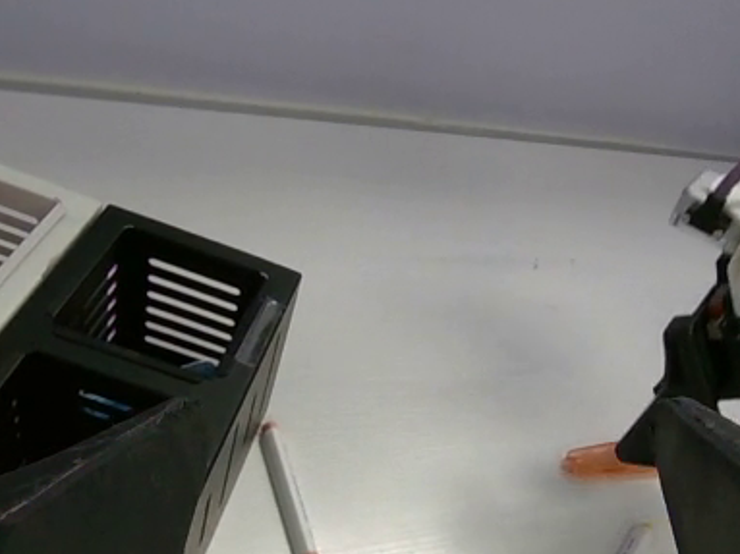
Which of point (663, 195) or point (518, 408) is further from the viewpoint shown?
point (663, 195)

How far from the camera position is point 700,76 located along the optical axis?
2.842ft

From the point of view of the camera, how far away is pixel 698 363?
379mm

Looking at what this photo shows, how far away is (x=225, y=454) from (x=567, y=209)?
504 millimetres

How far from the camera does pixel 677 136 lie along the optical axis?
36.57 inches

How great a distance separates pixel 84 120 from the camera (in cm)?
65.9

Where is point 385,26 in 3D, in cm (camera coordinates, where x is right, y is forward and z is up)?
(1.7, 74.3, 23.9)

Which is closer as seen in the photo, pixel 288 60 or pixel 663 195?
pixel 288 60

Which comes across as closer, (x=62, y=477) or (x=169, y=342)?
(x=62, y=477)

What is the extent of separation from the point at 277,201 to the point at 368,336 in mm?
154

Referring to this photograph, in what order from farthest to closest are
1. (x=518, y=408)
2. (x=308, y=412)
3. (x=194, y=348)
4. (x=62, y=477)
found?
(x=518, y=408) → (x=308, y=412) → (x=194, y=348) → (x=62, y=477)

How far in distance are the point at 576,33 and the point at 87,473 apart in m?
0.783

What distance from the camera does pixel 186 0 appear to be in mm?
689

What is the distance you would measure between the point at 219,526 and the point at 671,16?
2.270 feet

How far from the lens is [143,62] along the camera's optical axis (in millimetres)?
722

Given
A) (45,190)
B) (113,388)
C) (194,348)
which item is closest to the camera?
(113,388)

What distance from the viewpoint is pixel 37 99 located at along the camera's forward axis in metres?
0.664

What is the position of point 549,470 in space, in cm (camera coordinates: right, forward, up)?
(12.7, 51.5, -13.6)

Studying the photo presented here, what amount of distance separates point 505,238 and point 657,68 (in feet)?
1.073

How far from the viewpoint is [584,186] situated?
78.9 cm

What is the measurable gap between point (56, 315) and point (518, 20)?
574mm

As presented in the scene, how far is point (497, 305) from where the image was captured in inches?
24.52

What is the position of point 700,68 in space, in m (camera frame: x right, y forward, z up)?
(0.385, 0.859, 0.244)
